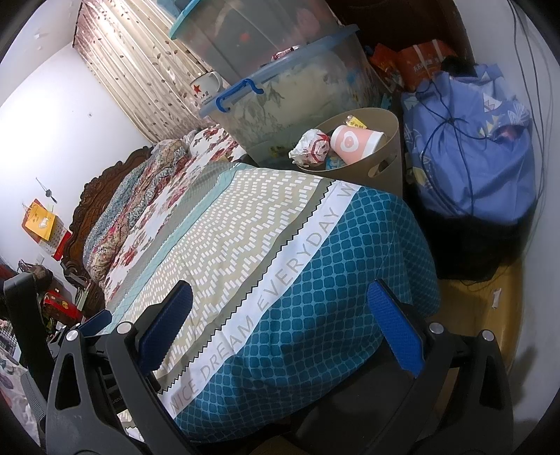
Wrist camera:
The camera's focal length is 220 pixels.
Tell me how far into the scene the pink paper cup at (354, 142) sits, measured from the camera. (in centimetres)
~31.6 cm.

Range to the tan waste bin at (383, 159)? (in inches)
~12.0 in.

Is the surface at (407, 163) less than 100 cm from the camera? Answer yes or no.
Yes.

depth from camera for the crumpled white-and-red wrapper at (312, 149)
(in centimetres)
~37.7 cm.

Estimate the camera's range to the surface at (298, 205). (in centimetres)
~30.1 cm.

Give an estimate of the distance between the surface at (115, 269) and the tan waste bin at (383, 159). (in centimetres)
~142.6 cm.

